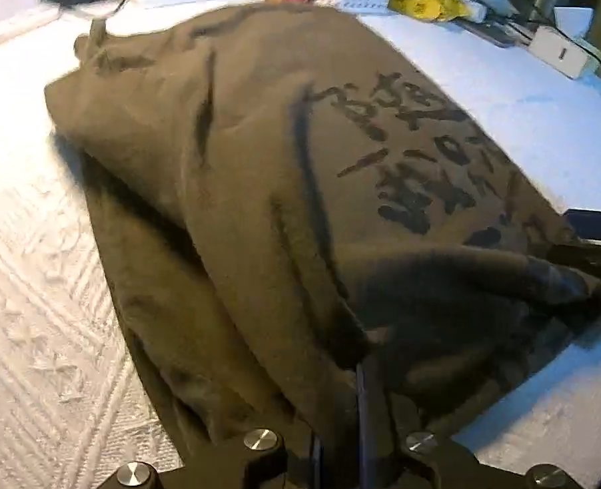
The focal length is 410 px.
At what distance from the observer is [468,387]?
5.38 inches

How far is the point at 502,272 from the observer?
0.470 feet

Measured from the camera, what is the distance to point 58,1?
35.5 centimetres

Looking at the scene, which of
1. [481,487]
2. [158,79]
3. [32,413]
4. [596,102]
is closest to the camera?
[481,487]

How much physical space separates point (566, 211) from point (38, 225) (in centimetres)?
29.8

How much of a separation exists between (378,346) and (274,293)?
3.8 cm

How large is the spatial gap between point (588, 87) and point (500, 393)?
56.1 centimetres

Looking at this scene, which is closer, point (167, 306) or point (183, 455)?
point (183, 455)

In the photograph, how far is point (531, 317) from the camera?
6.24 inches

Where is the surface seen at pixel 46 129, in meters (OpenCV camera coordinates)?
(-0.153, -0.069, 0.204)

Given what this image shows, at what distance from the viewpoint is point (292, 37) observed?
0.272 metres

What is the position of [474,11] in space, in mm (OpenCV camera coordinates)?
(242, -343, 485)

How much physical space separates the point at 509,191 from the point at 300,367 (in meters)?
0.158

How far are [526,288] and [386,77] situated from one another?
0.559ft

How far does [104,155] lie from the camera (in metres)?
0.170

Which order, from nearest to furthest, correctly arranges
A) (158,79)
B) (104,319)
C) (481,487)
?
(481,487) → (104,319) → (158,79)

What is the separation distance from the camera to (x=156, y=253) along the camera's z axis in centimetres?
15.4

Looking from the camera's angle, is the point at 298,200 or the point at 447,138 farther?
the point at 447,138

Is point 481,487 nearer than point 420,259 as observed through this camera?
Yes

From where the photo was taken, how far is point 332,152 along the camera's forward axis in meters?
0.187

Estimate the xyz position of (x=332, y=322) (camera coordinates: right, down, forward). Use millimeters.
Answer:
(10, 24, 125)

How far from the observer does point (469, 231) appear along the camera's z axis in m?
0.171

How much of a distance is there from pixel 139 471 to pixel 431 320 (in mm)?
108
